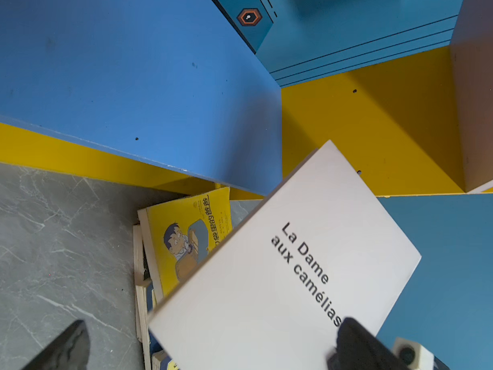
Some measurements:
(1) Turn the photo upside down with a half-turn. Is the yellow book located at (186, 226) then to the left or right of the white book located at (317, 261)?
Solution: right
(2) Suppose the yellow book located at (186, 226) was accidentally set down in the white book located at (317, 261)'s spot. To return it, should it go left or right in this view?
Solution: left
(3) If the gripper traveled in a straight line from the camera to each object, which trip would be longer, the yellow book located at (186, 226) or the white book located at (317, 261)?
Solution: the yellow book
